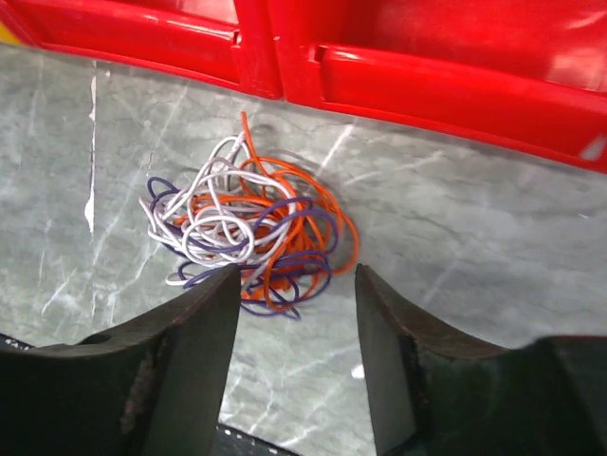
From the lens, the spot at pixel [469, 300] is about 17cm away.
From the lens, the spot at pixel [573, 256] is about 16cm away.
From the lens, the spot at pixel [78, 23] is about 14cm away.
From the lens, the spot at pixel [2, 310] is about 26cm away.
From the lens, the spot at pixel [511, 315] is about 17cm away.
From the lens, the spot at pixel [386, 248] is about 18cm away.
